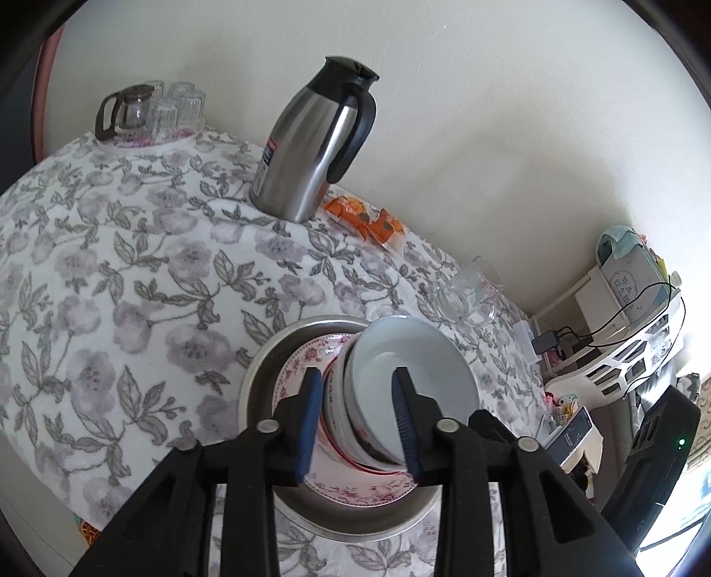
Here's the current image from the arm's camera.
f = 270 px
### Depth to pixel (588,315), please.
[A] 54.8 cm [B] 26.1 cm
A

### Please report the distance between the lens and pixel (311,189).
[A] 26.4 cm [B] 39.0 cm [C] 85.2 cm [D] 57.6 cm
B

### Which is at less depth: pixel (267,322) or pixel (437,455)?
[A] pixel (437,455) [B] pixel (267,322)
A

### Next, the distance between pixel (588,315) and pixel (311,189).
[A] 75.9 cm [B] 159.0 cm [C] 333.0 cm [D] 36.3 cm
A

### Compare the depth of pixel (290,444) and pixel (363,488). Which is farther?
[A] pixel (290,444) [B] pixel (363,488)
B

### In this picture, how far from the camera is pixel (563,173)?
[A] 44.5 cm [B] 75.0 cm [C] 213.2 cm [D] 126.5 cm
A

